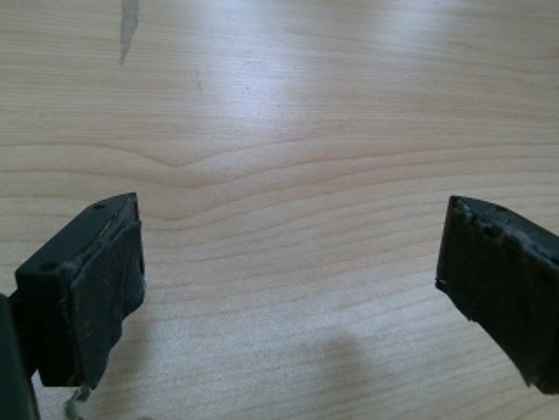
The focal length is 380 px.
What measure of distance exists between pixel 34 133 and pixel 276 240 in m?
0.10

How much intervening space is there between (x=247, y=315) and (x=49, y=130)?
0.10 metres

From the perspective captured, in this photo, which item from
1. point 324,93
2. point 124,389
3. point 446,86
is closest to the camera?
point 124,389

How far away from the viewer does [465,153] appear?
0.623ft

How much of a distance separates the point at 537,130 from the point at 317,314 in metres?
0.18

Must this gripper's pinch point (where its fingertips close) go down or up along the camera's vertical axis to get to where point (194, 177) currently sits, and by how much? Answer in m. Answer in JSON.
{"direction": "up", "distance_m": 0.020}

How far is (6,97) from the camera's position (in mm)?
144

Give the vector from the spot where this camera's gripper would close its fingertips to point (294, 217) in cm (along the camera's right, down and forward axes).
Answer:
(0.4, -0.5, 2.8)

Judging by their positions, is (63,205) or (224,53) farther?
(224,53)

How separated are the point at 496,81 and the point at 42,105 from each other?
0.25 metres

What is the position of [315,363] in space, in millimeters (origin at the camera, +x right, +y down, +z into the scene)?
(10, 45, 111)

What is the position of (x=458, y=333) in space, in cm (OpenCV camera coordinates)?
(5.9, 4.1, 12.9)

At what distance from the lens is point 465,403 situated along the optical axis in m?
0.12

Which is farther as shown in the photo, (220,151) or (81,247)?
(220,151)

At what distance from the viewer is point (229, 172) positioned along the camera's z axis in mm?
148

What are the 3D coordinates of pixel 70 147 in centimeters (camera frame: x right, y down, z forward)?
(-7.8, -2.3, 13.7)

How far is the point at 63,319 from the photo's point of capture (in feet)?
0.20

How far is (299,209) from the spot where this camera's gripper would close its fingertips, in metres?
0.03

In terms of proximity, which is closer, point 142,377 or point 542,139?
point 142,377

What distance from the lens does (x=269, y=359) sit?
10.9cm

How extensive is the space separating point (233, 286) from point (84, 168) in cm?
6.9

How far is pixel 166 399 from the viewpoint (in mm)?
96

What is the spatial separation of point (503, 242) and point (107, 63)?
0.17 metres

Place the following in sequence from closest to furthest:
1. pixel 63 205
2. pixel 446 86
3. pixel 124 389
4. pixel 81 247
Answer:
pixel 81 247
pixel 124 389
pixel 63 205
pixel 446 86

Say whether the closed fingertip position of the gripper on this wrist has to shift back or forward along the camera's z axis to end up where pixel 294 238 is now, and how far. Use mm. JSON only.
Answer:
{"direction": "forward", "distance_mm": 22}

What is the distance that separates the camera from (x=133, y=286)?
91mm

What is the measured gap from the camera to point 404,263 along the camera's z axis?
14.1 centimetres
